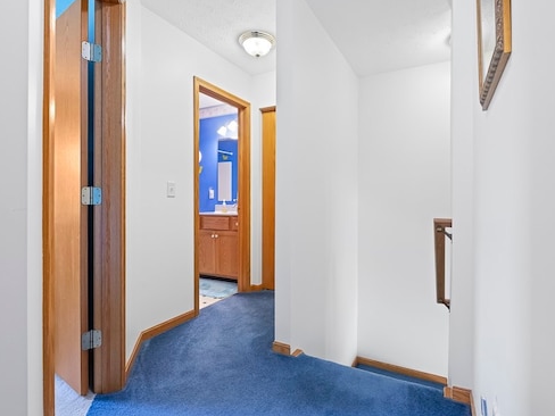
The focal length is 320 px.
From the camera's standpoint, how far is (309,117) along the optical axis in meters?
2.32

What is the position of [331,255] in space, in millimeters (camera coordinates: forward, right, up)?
(2858, 483, -421)

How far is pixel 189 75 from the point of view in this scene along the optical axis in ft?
9.24

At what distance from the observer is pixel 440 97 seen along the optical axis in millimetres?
3284

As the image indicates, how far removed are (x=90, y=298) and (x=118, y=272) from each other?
211 millimetres

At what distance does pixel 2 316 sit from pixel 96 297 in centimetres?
100

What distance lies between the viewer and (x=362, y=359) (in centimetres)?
365

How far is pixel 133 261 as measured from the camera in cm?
197

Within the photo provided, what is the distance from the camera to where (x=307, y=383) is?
178 cm

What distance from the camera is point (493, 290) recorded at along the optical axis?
1.01 metres

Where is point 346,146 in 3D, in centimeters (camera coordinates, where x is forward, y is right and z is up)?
(325, 70, 63)

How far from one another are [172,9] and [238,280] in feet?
8.79

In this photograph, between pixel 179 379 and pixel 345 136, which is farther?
pixel 345 136

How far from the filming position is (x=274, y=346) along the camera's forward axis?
2.16 m

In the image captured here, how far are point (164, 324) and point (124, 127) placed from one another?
159cm

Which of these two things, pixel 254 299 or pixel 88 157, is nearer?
pixel 88 157

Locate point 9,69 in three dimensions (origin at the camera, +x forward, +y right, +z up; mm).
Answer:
(746, -625, 323)

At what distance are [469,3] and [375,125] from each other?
2052 millimetres

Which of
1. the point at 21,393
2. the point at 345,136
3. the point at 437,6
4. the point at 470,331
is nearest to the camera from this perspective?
the point at 21,393

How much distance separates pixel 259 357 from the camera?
6.85 feet

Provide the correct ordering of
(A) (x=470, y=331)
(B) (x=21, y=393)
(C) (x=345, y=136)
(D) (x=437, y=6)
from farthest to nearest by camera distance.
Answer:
1. (C) (x=345, y=136)
2. (D) (x=437, y=6)
3. (A) (x=470, y=331)
4. (B) (x=21, y=393)

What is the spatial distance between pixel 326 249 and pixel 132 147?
1.70 m
